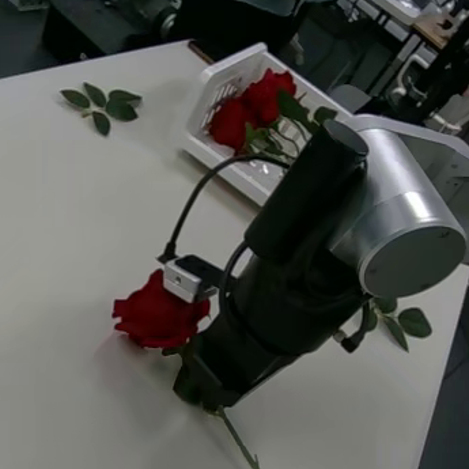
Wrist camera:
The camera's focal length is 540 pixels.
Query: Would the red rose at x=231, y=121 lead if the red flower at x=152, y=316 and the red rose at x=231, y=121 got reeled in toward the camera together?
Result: no
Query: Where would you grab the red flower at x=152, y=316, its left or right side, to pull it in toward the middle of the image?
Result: right
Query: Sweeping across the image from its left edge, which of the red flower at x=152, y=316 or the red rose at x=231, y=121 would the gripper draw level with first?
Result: the red flower
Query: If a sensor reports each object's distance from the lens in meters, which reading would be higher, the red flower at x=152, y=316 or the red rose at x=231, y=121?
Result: the red rose
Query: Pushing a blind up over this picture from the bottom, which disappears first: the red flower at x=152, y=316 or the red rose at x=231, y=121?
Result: the red flower
